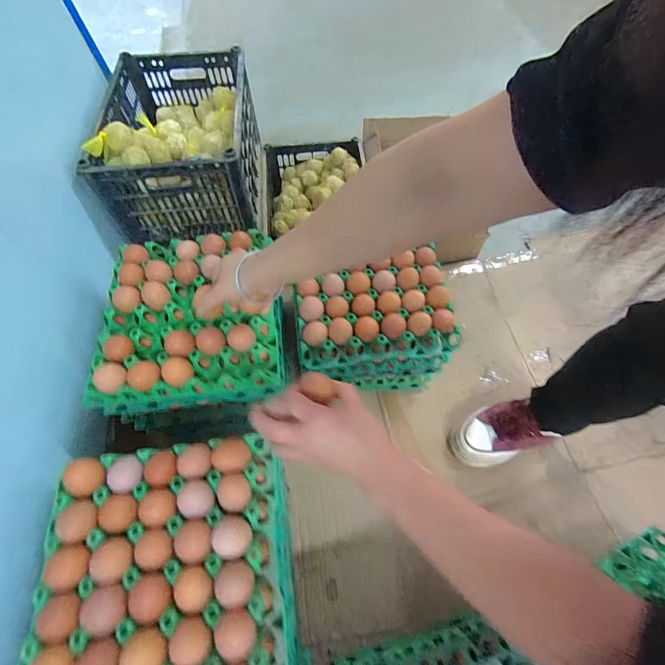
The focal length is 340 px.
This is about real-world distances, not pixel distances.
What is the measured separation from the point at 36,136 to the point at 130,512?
1.075 m

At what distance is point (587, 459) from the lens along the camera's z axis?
734 mm

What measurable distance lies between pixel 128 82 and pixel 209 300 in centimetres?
84.1

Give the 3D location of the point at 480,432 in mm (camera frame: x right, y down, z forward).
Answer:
(304, 204, 696)

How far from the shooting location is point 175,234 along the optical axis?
835mm

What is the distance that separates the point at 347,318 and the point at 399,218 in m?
0.338

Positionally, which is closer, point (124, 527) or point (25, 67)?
point (124, 527)

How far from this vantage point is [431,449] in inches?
28.48

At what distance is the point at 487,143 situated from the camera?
0.745ft

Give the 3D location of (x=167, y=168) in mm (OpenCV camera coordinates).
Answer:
(-321, -320, 663)

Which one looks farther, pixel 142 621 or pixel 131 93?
pixel 131 93

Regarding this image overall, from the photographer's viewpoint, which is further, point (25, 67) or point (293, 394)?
point (25, 67)

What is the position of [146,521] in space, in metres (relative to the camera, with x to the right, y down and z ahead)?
(-0.226, 0.229, 0.413)

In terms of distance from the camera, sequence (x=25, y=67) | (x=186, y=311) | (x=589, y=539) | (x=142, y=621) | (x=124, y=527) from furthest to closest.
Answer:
1. (x=25, y=67)
2. (x=589, y=539)
3. (x=186, y=311)
4. (x=124, y=527)
5. (x=142, y=621)

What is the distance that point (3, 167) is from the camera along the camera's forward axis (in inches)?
36.30

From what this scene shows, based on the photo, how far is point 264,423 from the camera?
1.149 ft

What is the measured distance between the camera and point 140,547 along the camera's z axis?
1.314ft

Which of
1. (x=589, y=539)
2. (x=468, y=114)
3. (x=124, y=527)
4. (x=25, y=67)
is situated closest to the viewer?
(x=468, y=114)

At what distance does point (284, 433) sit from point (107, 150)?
26.54 inches

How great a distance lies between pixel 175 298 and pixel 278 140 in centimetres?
191.8

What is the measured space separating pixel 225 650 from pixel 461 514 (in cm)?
28.9

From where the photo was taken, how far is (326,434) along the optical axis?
0.328m

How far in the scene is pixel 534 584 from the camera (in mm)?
229
